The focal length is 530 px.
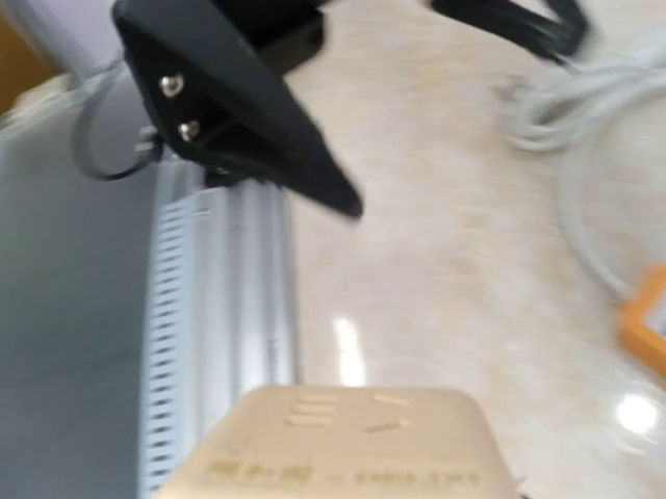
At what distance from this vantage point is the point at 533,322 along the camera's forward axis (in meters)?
0.318

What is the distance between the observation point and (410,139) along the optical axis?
425 mm

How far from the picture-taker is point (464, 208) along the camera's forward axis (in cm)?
37.6

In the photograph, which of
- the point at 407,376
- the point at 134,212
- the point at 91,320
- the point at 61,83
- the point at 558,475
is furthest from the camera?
the point at 61,83

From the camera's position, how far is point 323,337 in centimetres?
37.0

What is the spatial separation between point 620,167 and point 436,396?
1.018ft

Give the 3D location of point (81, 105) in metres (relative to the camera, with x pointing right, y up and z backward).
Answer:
(-0.333, 0.195, -0.667)

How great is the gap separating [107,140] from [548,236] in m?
0.499

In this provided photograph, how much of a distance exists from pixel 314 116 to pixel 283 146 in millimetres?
362

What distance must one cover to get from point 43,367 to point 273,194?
27.6 centimetres

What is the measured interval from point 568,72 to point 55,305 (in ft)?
1.680

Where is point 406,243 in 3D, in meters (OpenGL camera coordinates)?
(0.057, 0.004, -0.381)

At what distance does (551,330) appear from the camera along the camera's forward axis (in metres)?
0.311

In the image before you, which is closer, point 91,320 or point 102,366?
point 102,366

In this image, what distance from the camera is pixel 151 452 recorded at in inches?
14.74

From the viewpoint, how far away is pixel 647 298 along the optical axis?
268 mm

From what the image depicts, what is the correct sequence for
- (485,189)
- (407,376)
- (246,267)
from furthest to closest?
(246,267), (485,189), (407,376)

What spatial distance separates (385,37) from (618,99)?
0.760ft

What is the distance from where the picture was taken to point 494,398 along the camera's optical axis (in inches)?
12.03

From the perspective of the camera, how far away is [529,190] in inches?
14.25

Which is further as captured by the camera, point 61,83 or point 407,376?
point 61,83

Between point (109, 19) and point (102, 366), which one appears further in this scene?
point (109, 19)

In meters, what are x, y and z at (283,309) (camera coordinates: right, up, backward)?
(-0.033, -0.044, -0.393)
